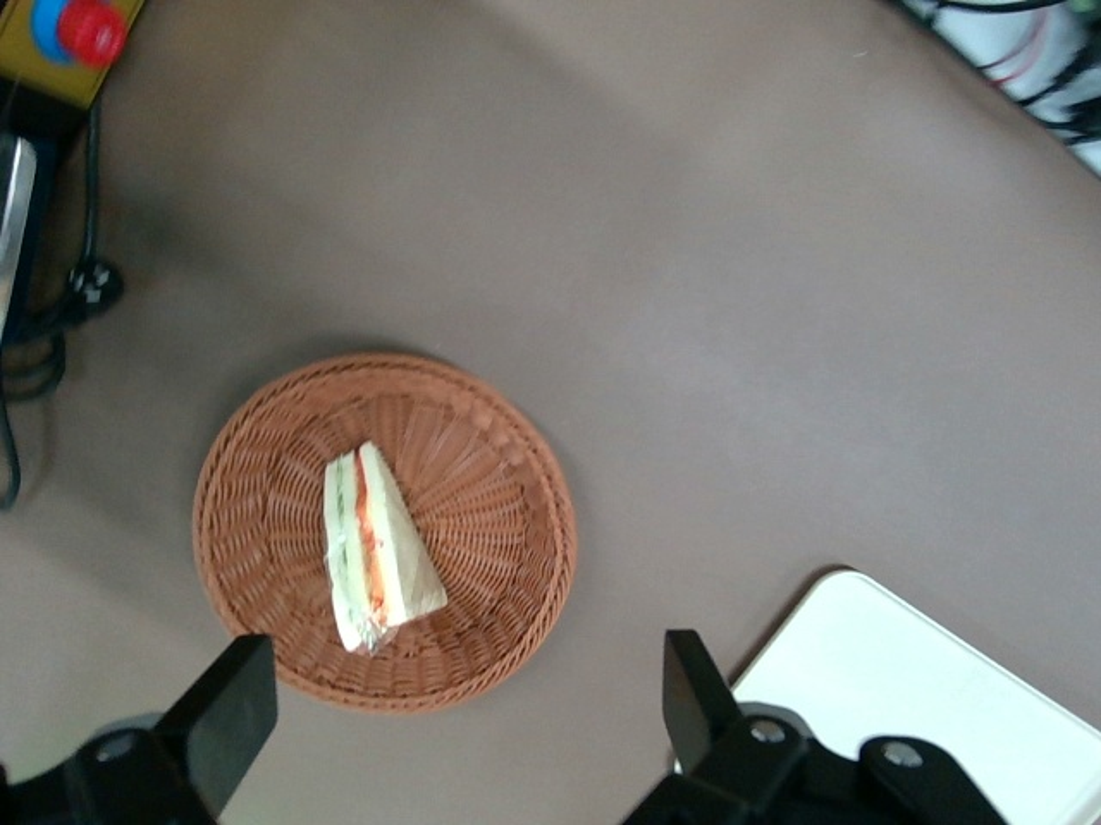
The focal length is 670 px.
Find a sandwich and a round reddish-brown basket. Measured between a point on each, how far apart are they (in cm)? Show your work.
Sandwich: pixel (375, 550), depth ~ 47.1 cm
Round reddish-brown basket: pixel (501, 499), depth ~ 55.2 cm
Difference across the image ~ 8.7 cm
Depth difference = 55.2 - 47.1 = 8.1 cm
Total distance = sqrt(difference across the image**2 + depth difference**2) = sqrt(8.7**2 + 8.1**2) = 11.9 cm
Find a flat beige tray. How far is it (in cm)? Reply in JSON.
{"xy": [938, 696], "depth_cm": 61.1}
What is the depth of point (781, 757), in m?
0.10
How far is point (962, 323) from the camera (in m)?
0.55
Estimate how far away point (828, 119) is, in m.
0.52
